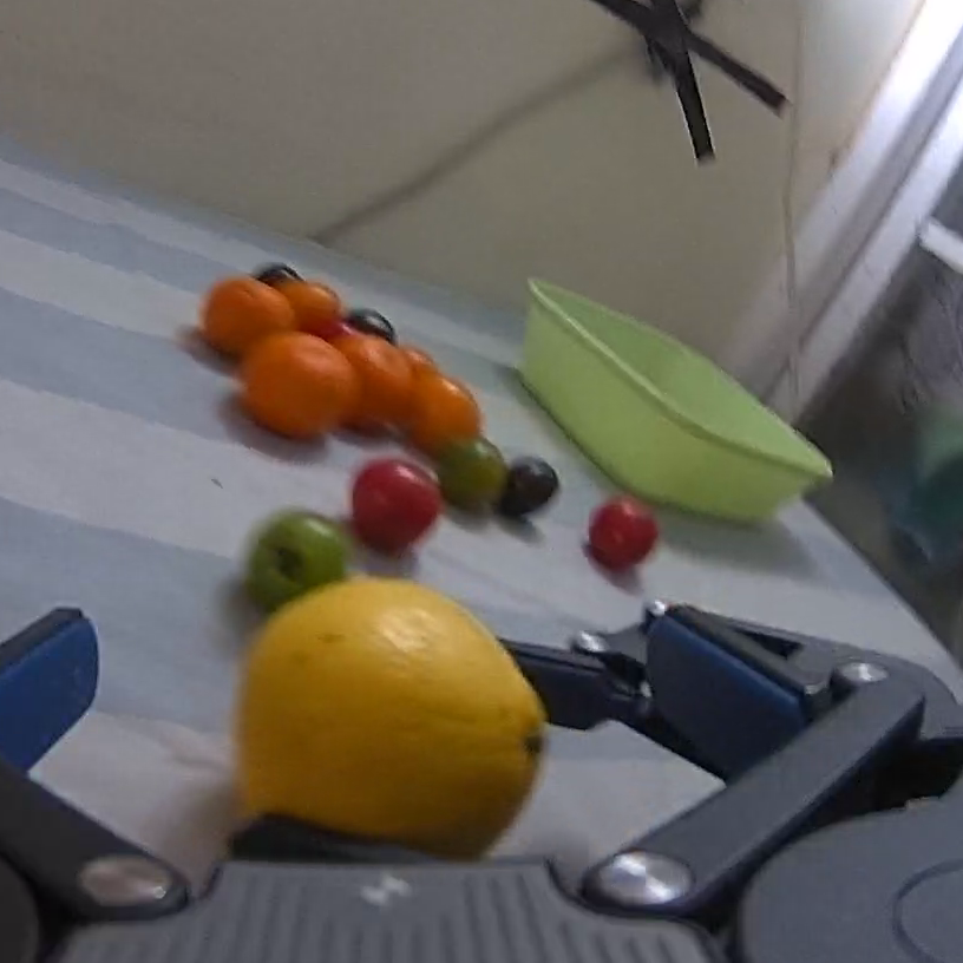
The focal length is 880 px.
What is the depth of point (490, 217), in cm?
64.5
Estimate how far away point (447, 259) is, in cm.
65.4
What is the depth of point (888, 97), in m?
0.69
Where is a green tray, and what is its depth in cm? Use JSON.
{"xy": [659, 405], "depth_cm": 40.4}
